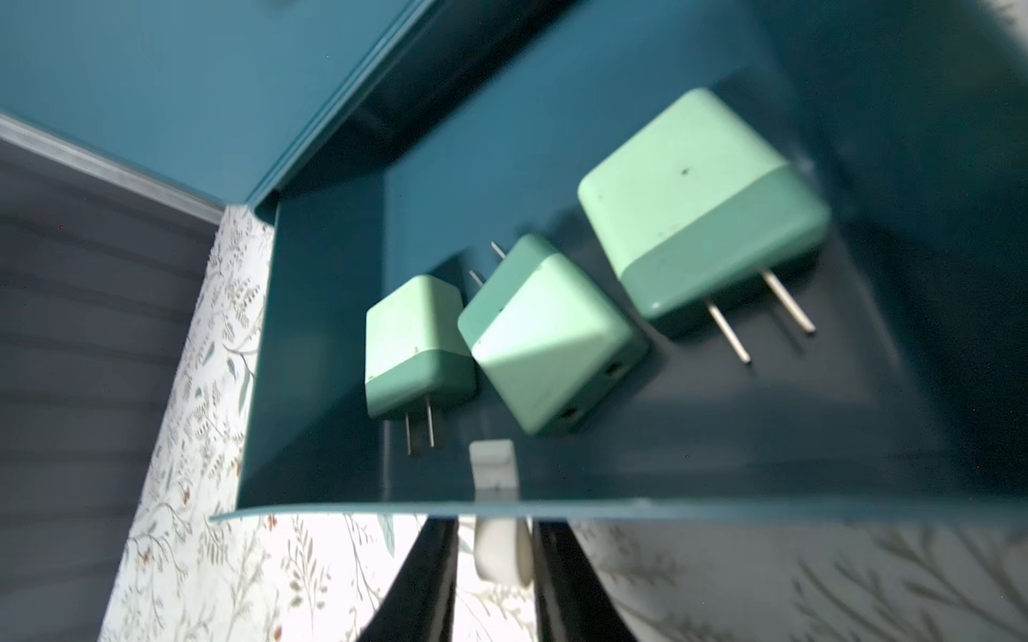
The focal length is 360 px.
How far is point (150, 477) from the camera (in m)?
0.393
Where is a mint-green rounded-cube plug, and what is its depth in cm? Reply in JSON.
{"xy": [419, 364], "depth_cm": 12.4}
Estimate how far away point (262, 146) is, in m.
0.120
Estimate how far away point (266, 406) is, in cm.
13.1
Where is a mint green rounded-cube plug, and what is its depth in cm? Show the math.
Pixel: (554, 344)
Edges: (484, 282), (601, 399)
Size in the image = √((601 − 484)² + (399 − 282)²) = 165 px
True size ≈ 4.8 cm
Depth = focal length × true size ÷ size in the image = 360 × 4.8 ÷ 165 = 10.5 cm
